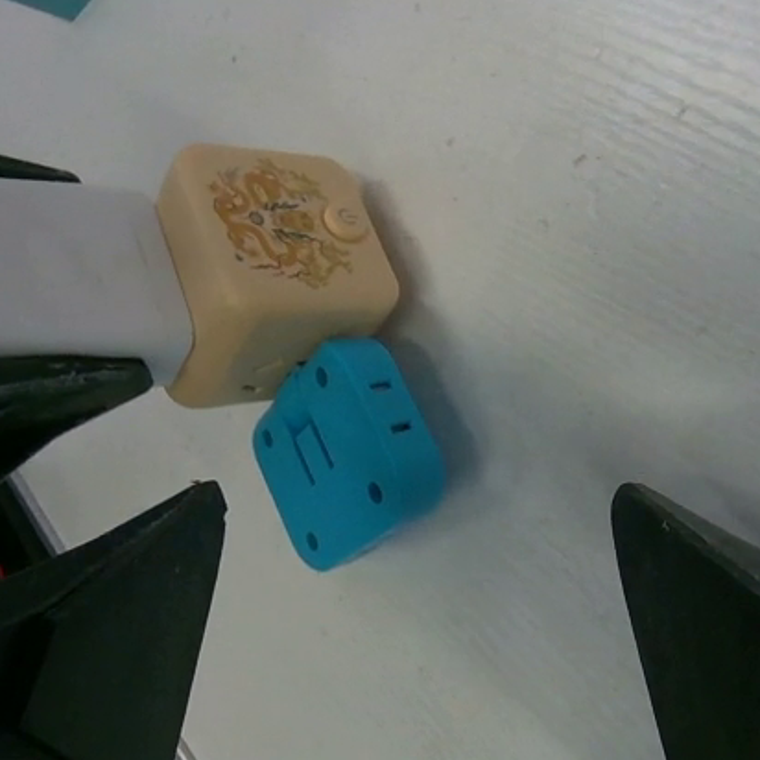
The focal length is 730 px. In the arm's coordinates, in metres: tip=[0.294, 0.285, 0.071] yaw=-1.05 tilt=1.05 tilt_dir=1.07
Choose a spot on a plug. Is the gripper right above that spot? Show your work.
Plug: pixel (52, 273)
Going straight down, the gripper lands at: (570, 473)
Error right in the picture ≈ -0.085 m
Error up in the picture ≈ 0.051 m
Picture right, in the arm's axes = (cos(yaw), sin(yaw)) = (cos(-1.05), sin(-1.05)) = (0.498, -0.867)
Picture up, in the arm's axes = (-sin(yaw), cos(yaw)) = (0.867, 0.498)
Move = error right × picture right + error up × picture up = -0.085 × (0.498, -0.867) + 0.051 × (0.867, 0.498) = (0.002, 0.099) m
New position = tip + move = (0.294, 0.285) + (0.002, 0.099) = (0.296, 0.384) m
Length of the move = √(0.002² + 0.099²) = 0.099 m
Lined up (within 0.02 m)? 0.099 ≥ 0.02, so no
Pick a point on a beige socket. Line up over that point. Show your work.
Beige socket: pixel (281, 272)
Going straight down, the gripper lands at: (570, 473)
Error right in the picture ≈ -0.055 m
Error up in the picture ≈ 0.053 m
Picture right, in the arm's axes = (cos(yaw), sin(yaw)) = (cos(-1.05), sin(-1.05)) = (0.498, -0.867)
Picture up, in the arm's axes = (-sin(yaw), cos(yaw)) = (0.867, 0.498)
Move = error right × picture right + error up × picture up = -0.055 × (0.498, -0.867) + 0.053 × (0.867, 0.498) = (0.019, 0.074) m
New position = tip + move = (0.294, 0.285) + (0.019, 0.074) = (0.313, 0.359) m
Length of the move = √(0.019² + 0.074²) = 0.076 m
Lined up before moving (within 0.02 m)? 0.076 ≥ 0.02, so no
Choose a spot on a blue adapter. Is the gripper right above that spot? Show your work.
Blue adapter: pixel (351, 451)
Going straight down, the gripper lands at: (570, 473)
Error right in the picture ≈ -0.048 m
Error up in the picture ≈ 0.005 m
Picture right, in the arm's axes = (cos(yaw), sin(yaw)) = (cos(-1.05), sin(-1.05)) = (0.498, -0.867)
Picture up, in the arm's axes = (-sin(yaw), cos(yaw)) = (0.867, 0.498)
Move = error right × picture right + error up × picture up = -0.048 × (0.498, -0.867) + 0.005 × (0.867, 0.498) = (-0.020, 0.044) m
New position = tip + move = (0.294, 0.285) + (-0.020, 0.044) = (0.274, 0.329) m
Length of the move = √((-0.020)² + 0.044²) = 0.048 m
Lined up (within 0.02 m)? 0.048 ≥ 0.02, so no
